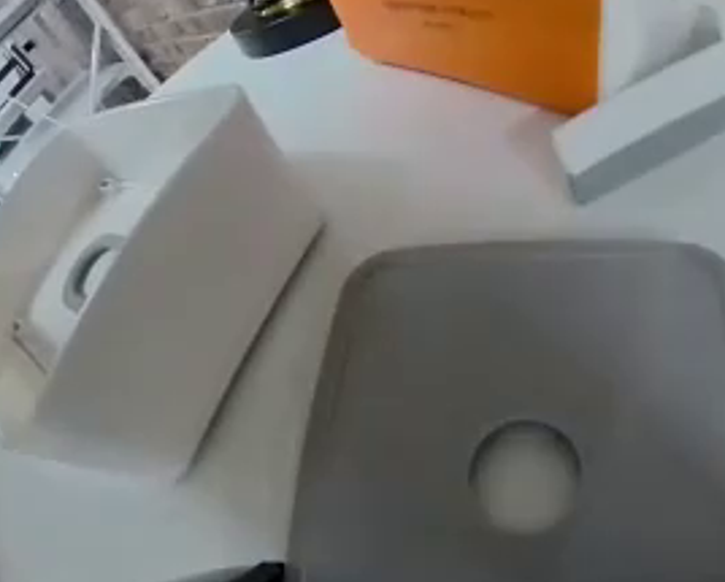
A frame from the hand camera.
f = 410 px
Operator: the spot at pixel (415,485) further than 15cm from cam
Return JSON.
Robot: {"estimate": false}
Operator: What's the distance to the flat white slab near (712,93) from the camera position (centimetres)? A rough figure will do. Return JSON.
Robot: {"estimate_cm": 11}
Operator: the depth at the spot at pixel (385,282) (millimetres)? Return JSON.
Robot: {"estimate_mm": 129}
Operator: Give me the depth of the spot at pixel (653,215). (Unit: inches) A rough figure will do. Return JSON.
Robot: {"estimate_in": 5}
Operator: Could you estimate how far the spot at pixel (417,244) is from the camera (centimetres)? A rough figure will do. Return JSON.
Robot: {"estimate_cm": 16}
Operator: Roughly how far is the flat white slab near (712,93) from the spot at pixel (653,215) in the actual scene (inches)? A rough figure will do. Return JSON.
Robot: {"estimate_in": 2}
